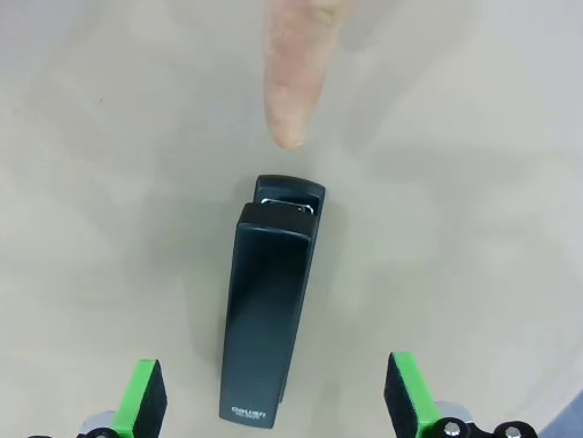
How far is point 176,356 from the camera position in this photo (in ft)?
0.718

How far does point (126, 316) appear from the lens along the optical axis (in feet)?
0.709

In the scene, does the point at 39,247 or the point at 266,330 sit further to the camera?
the point at 39,247

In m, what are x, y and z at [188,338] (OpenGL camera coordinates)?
(-0.056, -0.065, -0.216)

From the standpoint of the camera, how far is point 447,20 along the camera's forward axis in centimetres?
17.6

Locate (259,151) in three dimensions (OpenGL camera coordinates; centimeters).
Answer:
(-1.5, 3.2, -19.5)

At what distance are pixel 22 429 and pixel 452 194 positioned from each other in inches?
13.28

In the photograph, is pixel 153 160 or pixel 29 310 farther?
pixel 29 310

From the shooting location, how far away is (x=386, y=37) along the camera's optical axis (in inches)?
7.10

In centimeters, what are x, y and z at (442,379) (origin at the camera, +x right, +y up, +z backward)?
(8.6, -8.9, -21.1)

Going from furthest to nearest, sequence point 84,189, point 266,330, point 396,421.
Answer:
1. point 84,189
2. point 266,330
3. point 396,421

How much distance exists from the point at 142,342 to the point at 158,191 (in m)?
0.087

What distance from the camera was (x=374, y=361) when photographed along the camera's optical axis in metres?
0.211

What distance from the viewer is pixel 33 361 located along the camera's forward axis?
0.751 ft

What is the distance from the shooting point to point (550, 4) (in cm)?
16.8

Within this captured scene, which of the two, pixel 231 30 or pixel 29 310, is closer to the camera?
pixel 231 30

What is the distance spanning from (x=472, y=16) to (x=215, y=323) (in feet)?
0.673

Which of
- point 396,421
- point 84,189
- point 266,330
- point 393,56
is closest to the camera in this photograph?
point 396,421

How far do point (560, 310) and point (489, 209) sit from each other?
0.257 ft

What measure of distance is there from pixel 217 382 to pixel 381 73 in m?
0.184

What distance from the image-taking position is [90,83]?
19.3 centimetres

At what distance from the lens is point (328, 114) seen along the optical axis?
0.621 ft
